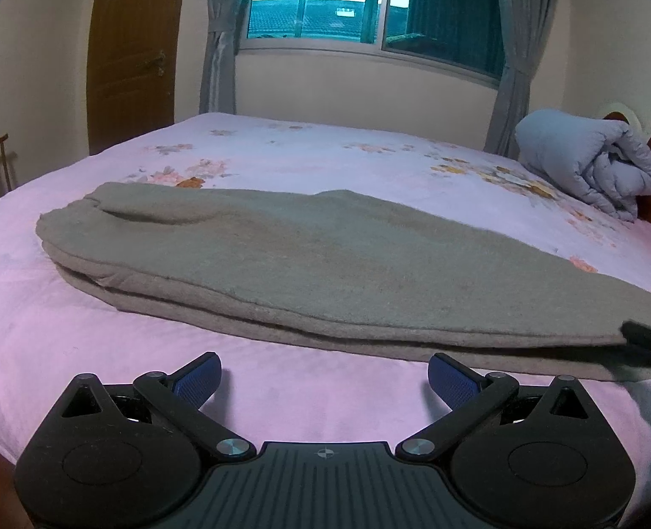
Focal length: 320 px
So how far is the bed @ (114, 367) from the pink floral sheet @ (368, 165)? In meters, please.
0.579 m.
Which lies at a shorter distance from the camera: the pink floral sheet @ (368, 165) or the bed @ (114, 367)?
The bed.
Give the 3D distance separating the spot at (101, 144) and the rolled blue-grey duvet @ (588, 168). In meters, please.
2.746 m.
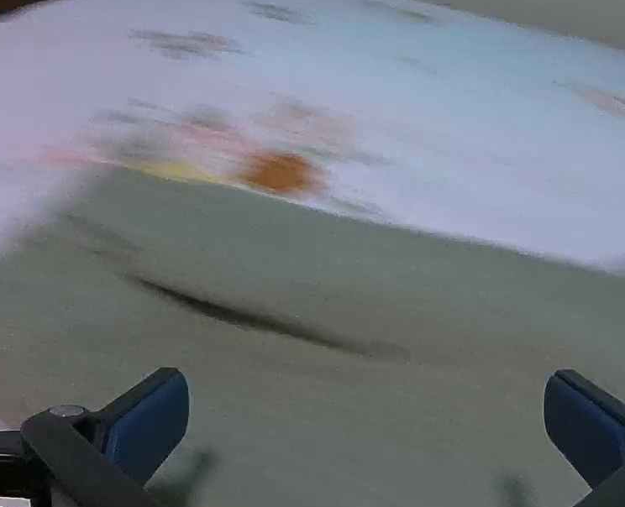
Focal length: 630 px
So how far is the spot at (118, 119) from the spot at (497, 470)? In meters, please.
0.365 m.
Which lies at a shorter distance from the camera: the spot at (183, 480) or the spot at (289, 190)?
The spot at (183, 480).
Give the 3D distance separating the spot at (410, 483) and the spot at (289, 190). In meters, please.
0.238 m.
